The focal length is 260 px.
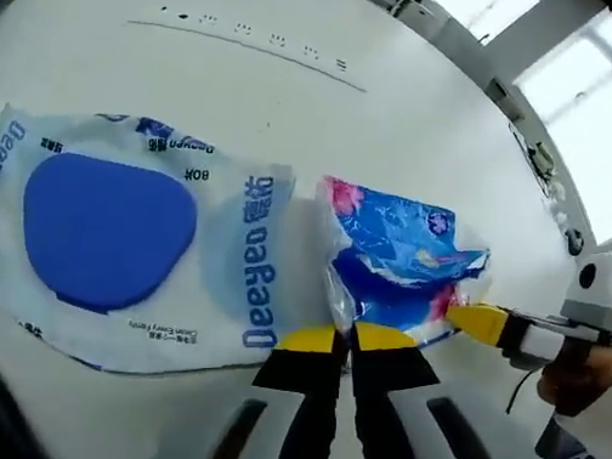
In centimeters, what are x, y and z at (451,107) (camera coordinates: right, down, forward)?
(28.1, -24.1, 40.6)

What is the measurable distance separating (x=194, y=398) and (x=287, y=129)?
182 millimetres

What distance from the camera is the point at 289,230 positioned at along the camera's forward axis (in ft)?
0.501

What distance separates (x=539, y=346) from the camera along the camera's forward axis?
0.104m

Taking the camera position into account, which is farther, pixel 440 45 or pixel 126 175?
pixel 440 45

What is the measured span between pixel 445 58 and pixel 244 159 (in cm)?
92.0

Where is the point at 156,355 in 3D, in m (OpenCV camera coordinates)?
(-0.065, 0.053, 0.085)

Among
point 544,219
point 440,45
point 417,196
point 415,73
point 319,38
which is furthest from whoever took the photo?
point 440,45

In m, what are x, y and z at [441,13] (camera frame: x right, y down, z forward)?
(1.722, -2.951, 2.198)

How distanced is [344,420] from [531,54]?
2975 millimetres

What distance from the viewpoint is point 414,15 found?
1943mm

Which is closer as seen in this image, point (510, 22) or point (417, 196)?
point (417, 196)

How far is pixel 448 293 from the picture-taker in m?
0.155

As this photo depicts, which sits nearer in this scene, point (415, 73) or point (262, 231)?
point (262, 231)

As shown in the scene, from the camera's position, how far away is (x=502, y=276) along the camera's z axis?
0.259 metres

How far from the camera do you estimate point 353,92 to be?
24.5 cm

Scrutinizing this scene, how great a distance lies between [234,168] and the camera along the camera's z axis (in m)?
0.135

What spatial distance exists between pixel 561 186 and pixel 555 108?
1.102m

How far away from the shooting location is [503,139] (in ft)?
1.962

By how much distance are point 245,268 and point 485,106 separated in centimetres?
95.0

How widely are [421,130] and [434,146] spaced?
0.086 ft

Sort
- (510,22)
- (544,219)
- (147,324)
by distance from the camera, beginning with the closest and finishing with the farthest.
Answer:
1. (147,324)
2. (544,219)
3. (510,22)

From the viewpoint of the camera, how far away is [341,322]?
11.1cm
